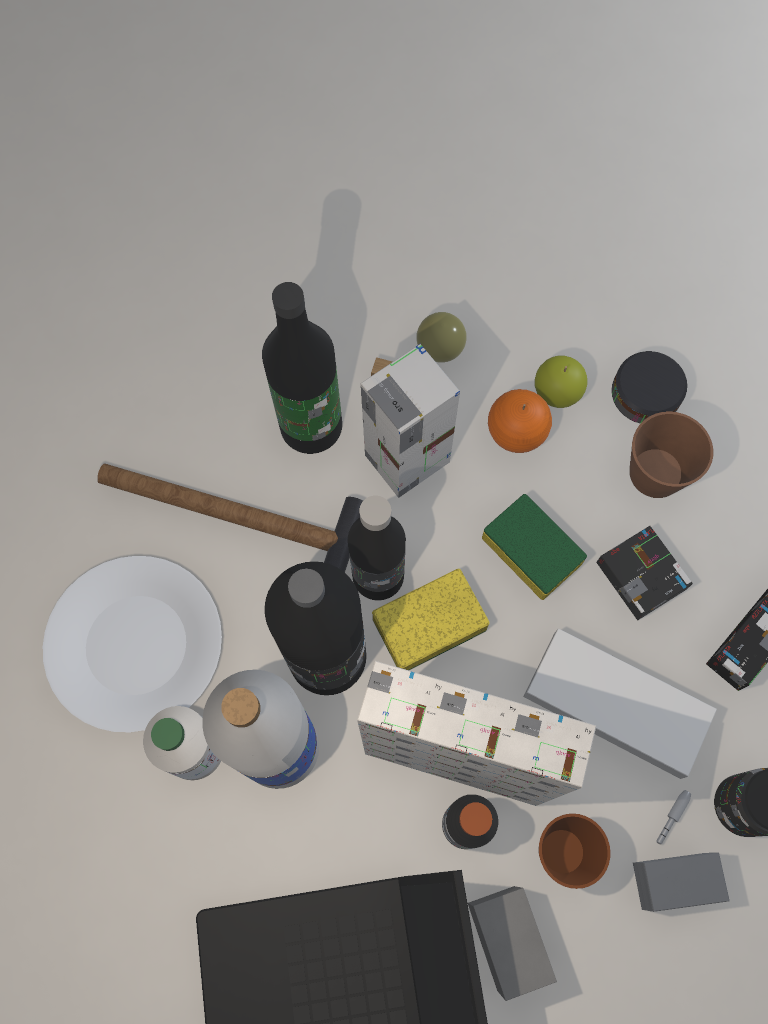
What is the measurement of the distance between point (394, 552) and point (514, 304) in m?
0.429

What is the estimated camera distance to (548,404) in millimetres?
1238

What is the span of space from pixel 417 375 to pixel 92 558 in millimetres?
445

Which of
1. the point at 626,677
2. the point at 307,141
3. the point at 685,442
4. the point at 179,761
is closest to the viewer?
the point at 179,761

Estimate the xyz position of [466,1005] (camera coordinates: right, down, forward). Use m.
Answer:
(0.071, 0.423, 0.885)

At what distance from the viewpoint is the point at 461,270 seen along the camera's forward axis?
1322 millimetres

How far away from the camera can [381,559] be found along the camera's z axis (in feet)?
3.417

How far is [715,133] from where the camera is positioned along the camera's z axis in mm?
1387

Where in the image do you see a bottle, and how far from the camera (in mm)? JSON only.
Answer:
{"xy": [470, 822], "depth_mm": 963}

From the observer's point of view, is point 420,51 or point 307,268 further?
point 420,51

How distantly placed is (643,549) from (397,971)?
0.522 meters

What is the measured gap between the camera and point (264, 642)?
1.168 meters

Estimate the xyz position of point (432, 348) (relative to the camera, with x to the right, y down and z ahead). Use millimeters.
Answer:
(58, -195, 1235)

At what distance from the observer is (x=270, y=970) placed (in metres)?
1.047

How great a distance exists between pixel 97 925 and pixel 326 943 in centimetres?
24.0

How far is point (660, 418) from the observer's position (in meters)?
1.178

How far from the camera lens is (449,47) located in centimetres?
143.7

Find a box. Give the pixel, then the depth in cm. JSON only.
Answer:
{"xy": [409, 419], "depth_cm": 103.9}

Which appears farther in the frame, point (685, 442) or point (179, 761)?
point (685, 442)
